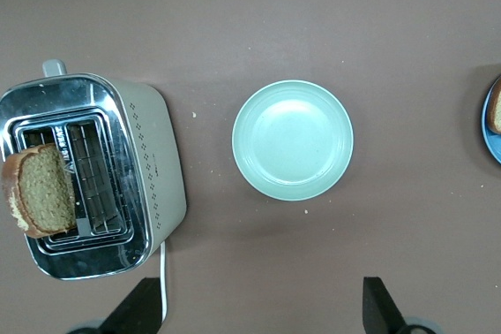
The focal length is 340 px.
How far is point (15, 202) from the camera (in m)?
0.363
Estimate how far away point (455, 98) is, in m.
0.579
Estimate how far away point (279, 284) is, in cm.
62.0
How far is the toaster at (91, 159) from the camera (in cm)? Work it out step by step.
True size: about 24.7 cm
Edge pixels: (70, 74), (119, 272)
Size in pixels = sqrt((119 - 70)^2 + (272 - 74)^2) = 204 px
Distance from the camera = focal length * true size / size in pixels = 340 * 24.7 / 204 = 41.2 cm
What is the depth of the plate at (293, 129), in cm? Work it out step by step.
True size: about 19.9 cm
Edge pixels: (292, 79), (292, 200)
Size in pixels = 200 - 79 = 121 px
Distance from the camera = focal length * true size / size in pixels = 340 * 19.9 / 121 = 55.9 cm
